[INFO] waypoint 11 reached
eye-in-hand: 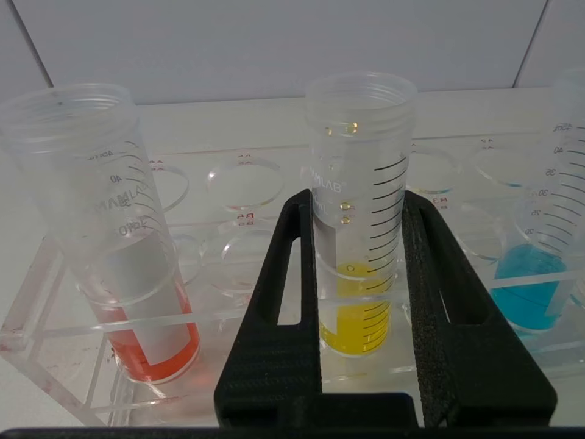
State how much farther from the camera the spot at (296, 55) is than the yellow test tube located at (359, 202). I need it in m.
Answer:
The depth offset of the spot at (296, 55) relative to the yellow test tube located at (359, 202) is 0.214 metres.
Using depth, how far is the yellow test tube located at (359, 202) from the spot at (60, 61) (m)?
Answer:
In the real scene, the yellow test tube located at (359, 202) and the spot at (60, 61) are separated by 0.308 metres, point to point.
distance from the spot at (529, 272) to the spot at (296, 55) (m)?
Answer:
Taking depth into account, the spot at (529, 272) and the spot at (296, 55) are 0.247 metres apart.
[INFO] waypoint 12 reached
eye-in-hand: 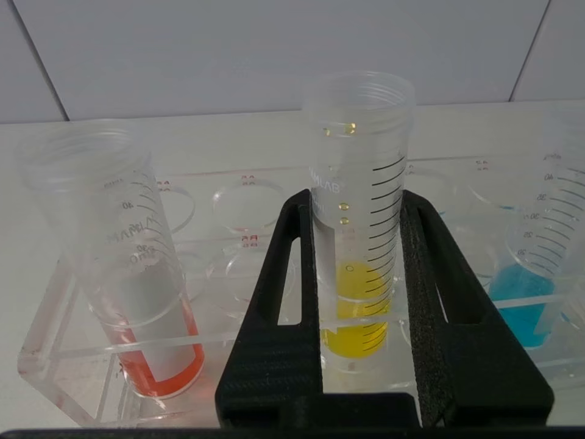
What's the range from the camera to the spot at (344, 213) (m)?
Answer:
The spot at (344, 213) has a depth from the camera of 0.115 metres.
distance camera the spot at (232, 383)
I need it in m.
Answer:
The distance from the camera to the spot at (232, 383) is 0.070 metres.
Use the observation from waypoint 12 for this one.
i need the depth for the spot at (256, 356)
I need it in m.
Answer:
The spot at (256, 356) lies at roughly 0.075 metres from the camera.
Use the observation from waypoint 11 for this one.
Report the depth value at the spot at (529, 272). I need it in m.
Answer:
The spot at (529, 272) is at a depth of 0.168 metres.
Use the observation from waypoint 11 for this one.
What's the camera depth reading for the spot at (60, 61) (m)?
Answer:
By my estimate, the spot at (60, 61) is 0.316 metres from the camera.
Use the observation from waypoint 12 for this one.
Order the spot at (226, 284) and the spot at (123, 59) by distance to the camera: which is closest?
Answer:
Of the spot at (226, 284) and the spot at (123, 59), the camera is closer to the spot at (226, 284).
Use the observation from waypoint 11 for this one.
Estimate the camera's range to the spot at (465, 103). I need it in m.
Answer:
In camera coordinates, the spot at (465, 103) has a depth of 0.345 metres.
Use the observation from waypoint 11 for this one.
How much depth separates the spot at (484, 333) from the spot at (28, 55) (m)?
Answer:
Depth-wise, the spot at (28, 55) exceeds the spot at (484, 333) by 0.240 metres.
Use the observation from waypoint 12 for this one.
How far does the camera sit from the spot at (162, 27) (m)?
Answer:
Relative to the camera, the spot at (162, 27) sits at a depth of 0.301 metres.
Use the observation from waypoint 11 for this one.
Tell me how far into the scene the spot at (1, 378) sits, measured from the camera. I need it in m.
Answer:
The spot at (1, 378) sits 0.189 metres from the camera.
